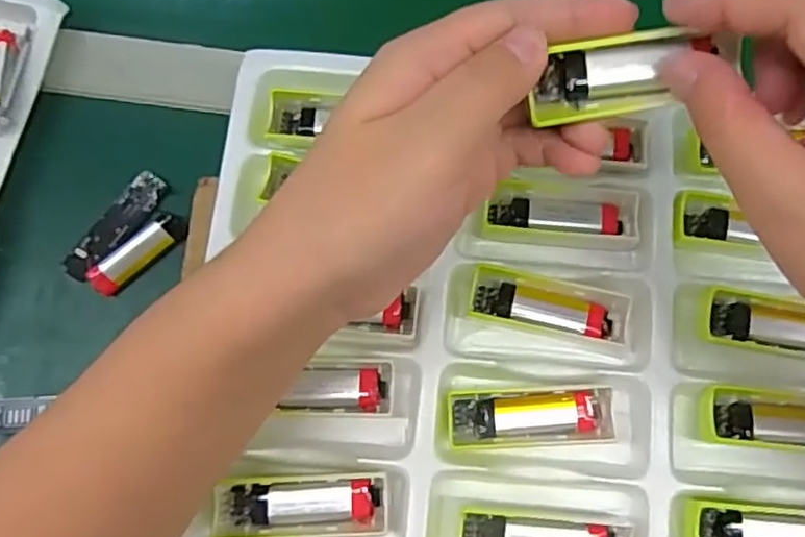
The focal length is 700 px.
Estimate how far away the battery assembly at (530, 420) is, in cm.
33.8
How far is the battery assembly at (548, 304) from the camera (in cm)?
35.2
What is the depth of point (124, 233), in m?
0.383
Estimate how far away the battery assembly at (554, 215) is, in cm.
36.7
